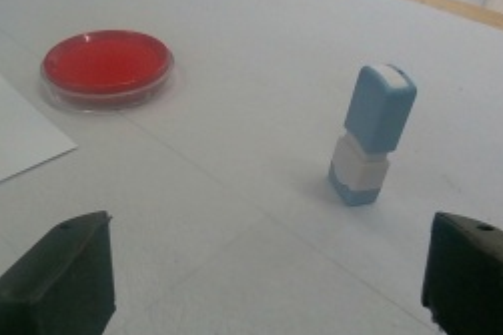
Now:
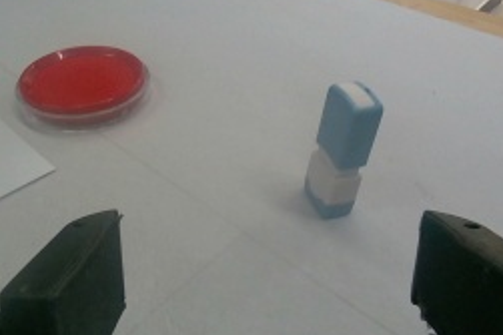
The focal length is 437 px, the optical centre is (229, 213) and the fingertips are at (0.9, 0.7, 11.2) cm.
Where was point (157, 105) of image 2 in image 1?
[181, 89]
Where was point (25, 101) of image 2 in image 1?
[49, 79]
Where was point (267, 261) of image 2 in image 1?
[290, 244]
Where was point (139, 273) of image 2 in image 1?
[159, 250]
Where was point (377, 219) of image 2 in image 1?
[403, 209]
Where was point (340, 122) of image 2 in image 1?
[371, 103]
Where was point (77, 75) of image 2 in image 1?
[101, 57]
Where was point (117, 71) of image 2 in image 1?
[142, 54]
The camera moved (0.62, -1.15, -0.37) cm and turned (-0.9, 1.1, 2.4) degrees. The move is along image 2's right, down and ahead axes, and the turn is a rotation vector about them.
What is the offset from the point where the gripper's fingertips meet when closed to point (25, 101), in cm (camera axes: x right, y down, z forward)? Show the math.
In image 1: (49, 79)
Lens distortion: small
Without the rotation = (49, 79) rotated by (0.9, -1.1, -2.4) degrees = (33, 78)
Disparity in y = 78 - 101 = -23 px
Pixels from centre = 78 - 213 = -135 px
Depth = (focal length * move down - pixels from centre * move ahead) / disparity = (437 * (-1.15) - (-135) * (-0.37)) / (-23) = (-502.55 - 49.95) / (-23) = -552.5 / (-23) = 24.0 cm
Right of the camera = (x - centre x) * depth / focal length = (25 - 229) * 24.0 / 437 = -11.2 cm
Down from the camera = (y - centre y) * depth / focal length = (101 - 213) * 24.0 / 437 = -6.2 cm
Offset = (right, down, depth) - fingertips = (-11.2, -6.2, 24.0) - (0.9, 0.7, 11.2) = (-12.1, -6.9, 12.8) cm
Would closing now pinch that exact spot? no
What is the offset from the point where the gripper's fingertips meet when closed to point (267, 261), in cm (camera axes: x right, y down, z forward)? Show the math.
In image 1: (290, 244)
Lens distortion: small
Without the rotation = (290, 244) rotated by (0.9, -1.1, -2.4) degrees = (283, 235)
Disparity in y = 235 - 261 = -26 px
Pixels from centre = 235 - 213 = 22 px
Depth = (focal length * move down - pixels from centre * move ahead) / disparity = (437 * (-1.15) - 22 * (-0.37)) / (-26) = (-502.55 - (-8.14)) / (-26) = -494.41 / (-26) = 19.0 cm
Right of the camera = (x - centre x) * depth / focal length = (267 - 229) * 19.0 / 437 = 1.7 cm
Down from the camera = (y - centre y) * depth / focal length = (261 - 213) * 19.0 / 437 = 2.1 cm
Offset = (right, down, depth) - fingertips = (1.7, 2.1, 19.0) - (0.9, 0.7, 11.2) = (0.8, 1.4, 7.8) cm
Would closing now pinch that exact spot? no
